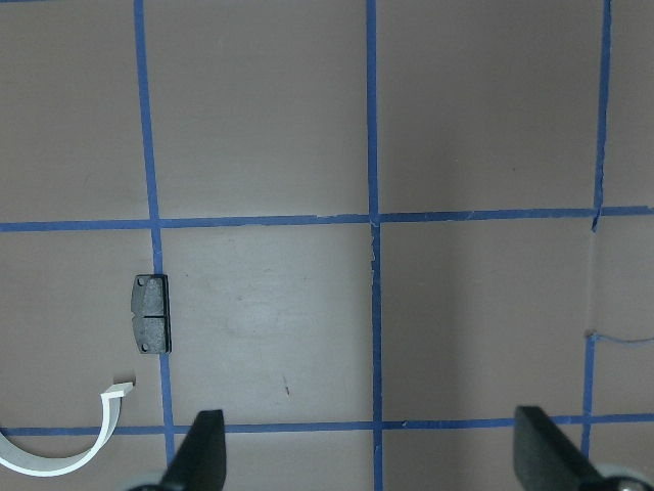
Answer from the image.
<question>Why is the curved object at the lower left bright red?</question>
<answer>It isn't red; it's white.</answer>
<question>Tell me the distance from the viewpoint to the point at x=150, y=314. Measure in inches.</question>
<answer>Estimated at 20.6 inches.</answer>
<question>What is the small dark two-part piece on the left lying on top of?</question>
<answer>A line of blue tape</answer>
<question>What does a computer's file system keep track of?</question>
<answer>Where files are stored and how they're organised</answer>
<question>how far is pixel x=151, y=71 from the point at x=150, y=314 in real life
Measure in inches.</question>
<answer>Best guess: 10.3 inches.</answer>
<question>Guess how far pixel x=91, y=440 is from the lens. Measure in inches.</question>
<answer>Its depth is about 21.6 inches.</answer>
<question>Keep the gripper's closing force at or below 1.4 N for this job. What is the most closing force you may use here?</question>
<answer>1.4 N</answer>
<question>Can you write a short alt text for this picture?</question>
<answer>A grey surface marked with a grid of blue tape, with a dark two-part piece and a curved white object at the left.</answer>
